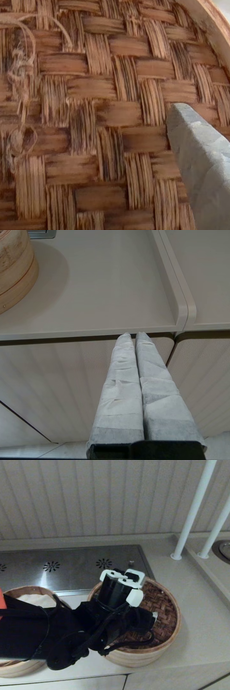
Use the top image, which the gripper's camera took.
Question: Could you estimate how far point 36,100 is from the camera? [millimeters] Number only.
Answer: 132

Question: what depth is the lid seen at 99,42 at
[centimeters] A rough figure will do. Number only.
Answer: 15

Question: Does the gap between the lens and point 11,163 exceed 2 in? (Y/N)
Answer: Y.

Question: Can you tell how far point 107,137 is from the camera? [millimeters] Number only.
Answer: 139

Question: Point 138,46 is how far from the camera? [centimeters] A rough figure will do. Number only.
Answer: 16

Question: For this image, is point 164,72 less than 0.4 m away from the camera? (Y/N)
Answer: Y.

